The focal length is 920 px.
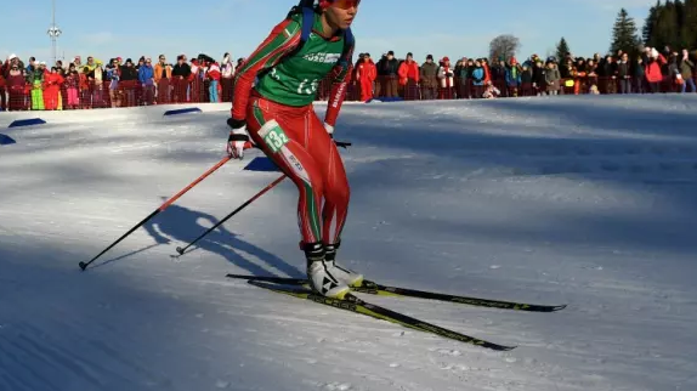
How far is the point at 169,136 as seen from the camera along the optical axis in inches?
644

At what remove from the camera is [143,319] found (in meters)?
4.63

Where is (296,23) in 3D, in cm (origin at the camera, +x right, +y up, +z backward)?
(-28, 94, -506)

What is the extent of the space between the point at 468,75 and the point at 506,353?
2385 cm

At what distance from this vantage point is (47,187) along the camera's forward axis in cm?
1050

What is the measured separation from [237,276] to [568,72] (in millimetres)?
23829

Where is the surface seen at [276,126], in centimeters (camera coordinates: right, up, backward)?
(-40, 38, -519)

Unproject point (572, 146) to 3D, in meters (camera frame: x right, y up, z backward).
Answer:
(3.19, 0.70, -12.90)

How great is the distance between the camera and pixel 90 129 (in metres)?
18.5

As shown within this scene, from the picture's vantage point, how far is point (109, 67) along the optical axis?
28499mm

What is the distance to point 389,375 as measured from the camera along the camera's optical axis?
358cm

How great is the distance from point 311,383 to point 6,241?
4.36 m

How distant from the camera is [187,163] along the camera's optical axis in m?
12.5

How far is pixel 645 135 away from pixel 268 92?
35.2ft

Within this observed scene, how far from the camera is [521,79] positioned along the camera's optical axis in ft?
91.2

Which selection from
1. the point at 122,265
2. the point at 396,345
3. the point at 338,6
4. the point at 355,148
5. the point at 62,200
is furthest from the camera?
the point at 355,148

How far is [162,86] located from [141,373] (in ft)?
80.9

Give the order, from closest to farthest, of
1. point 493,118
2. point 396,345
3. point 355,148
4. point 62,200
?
point 396,345 < point 62,200 < point 355,148 < point 493,118

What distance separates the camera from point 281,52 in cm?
507

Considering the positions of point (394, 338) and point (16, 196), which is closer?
point (394, 338)

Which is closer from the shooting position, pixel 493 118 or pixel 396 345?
pixel 396 345

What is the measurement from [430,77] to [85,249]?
2127cm

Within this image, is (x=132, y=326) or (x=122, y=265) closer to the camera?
(x=132, y=326)
